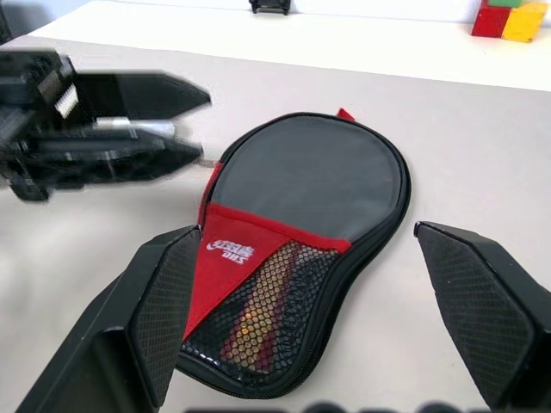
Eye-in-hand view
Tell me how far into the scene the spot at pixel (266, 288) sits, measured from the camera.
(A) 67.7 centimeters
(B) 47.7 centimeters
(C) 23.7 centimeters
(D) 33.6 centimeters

(C) 23.7 centimeters

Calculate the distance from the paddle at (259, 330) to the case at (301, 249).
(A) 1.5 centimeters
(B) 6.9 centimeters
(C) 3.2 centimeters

(B) 6.9 centimeters

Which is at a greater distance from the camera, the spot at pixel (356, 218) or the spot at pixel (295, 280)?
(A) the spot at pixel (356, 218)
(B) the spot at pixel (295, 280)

(A) the spot at pixel (356, 218)

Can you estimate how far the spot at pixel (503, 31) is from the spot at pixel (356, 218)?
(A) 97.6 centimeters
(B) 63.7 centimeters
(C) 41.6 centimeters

(C) 41.6 centimeters

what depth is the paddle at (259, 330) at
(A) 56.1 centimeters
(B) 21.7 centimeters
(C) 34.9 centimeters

(B) 21.7 centimeters

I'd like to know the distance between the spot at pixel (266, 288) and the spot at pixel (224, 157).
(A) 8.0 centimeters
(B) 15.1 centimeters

(B) 15.1 centimeters

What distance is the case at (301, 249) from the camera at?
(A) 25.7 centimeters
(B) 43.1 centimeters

(A) 25.7 centimeters

